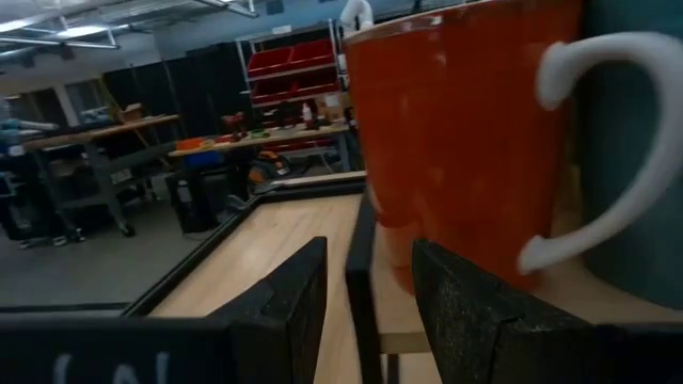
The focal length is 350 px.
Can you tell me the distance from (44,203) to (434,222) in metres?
4.434

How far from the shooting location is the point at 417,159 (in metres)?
0.126

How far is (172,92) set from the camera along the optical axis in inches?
167.82

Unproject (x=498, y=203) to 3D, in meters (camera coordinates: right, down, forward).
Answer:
(0.056, 0.003, 0.125)

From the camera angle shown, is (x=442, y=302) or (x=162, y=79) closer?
(x=442, y=302)

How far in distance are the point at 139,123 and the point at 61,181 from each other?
91.9cm

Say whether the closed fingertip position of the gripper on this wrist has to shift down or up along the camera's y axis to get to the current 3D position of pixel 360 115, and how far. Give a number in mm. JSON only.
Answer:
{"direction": "up", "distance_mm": 51}

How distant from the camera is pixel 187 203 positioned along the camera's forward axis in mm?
3243

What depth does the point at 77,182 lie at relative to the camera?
3.402m

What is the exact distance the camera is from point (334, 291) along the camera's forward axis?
40.5 centimetres

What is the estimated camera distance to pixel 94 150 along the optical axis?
316.8cm

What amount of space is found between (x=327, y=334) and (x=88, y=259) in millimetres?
3507

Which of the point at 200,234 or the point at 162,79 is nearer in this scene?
the point at 200,234

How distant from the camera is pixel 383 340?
14.3 cm

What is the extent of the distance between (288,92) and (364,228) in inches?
149.54

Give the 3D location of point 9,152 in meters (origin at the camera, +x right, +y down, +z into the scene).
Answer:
(-2.956, -0.380, 3.017)

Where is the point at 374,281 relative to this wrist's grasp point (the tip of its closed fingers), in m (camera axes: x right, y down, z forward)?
(0.004, 0.022, 0.057)

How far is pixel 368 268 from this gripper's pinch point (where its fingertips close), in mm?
23

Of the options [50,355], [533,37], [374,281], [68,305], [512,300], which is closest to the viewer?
[50,355]

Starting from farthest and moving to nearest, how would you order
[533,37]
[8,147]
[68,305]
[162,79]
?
[162,79] > [8,147] > [68,305] > [533,37]

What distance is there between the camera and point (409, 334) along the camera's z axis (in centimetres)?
13.8

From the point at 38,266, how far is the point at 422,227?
13.174 feet

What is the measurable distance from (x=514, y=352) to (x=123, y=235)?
13.409 feet

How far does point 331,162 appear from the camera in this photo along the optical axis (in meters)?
3.437

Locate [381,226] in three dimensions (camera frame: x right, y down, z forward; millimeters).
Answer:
(17, 15, 162)

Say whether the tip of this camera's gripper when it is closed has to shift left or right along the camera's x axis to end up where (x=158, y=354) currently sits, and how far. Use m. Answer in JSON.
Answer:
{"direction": "left", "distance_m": 0.029}

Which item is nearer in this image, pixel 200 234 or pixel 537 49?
pixel 537 49
